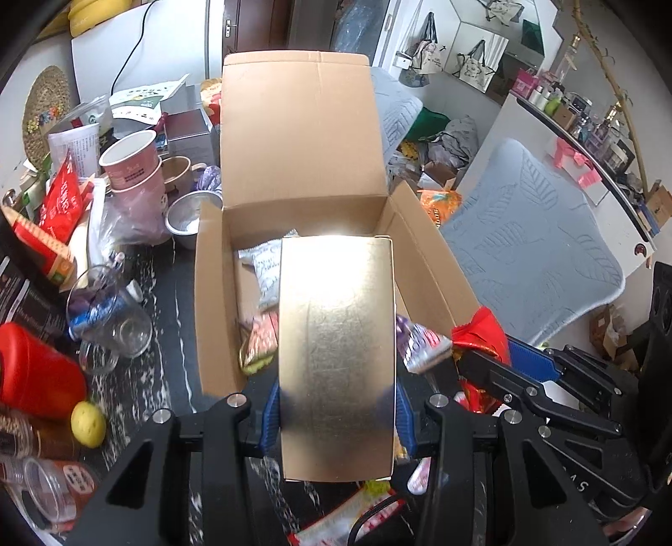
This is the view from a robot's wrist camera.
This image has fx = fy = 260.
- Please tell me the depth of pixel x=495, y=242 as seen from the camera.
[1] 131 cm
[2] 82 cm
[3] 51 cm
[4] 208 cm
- 3
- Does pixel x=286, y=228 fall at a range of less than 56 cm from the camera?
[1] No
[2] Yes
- 2
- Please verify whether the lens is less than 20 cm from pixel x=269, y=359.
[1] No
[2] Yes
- 1
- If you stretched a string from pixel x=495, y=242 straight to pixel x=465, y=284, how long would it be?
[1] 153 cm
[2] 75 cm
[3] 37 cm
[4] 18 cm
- 3
